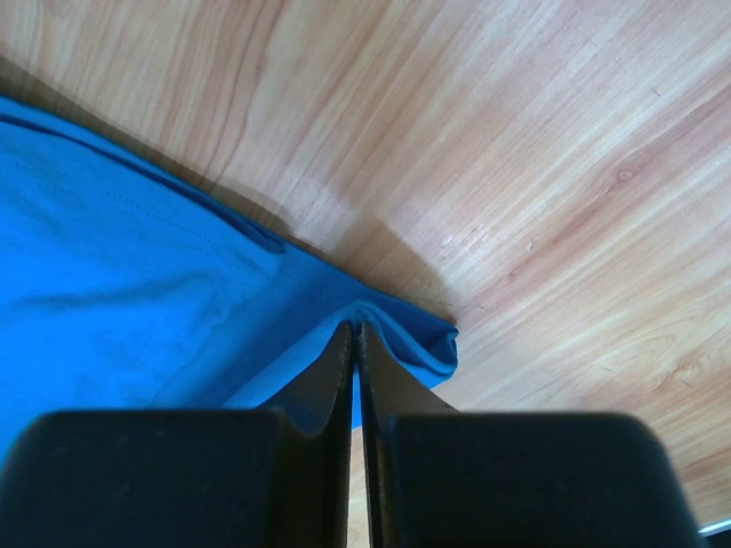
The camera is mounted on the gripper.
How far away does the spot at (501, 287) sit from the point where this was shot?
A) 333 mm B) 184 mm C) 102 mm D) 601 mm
B) 184 mm

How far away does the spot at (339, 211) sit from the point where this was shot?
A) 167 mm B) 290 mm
A) 167 mm

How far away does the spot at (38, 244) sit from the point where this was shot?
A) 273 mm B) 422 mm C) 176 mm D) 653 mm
C) 176 mm

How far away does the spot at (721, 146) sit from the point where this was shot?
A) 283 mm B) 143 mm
B) 143 mm

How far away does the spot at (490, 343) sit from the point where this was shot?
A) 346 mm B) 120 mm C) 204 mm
C) 204 mm

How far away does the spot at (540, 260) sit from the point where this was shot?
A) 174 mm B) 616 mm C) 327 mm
A) 174 mm

